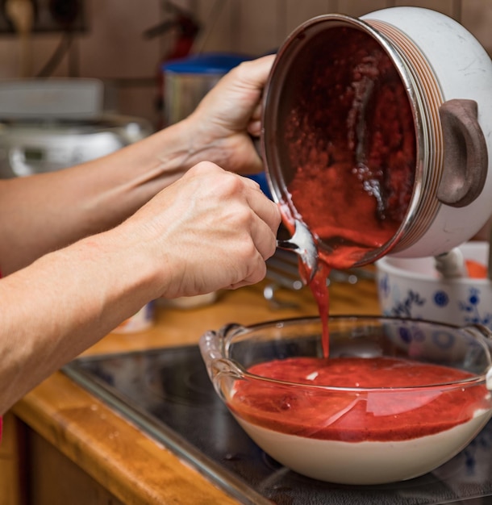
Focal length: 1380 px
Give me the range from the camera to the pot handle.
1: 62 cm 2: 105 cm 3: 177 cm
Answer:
2
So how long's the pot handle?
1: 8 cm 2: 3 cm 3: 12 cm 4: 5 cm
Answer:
1
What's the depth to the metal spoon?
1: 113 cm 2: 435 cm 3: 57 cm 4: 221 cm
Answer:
1
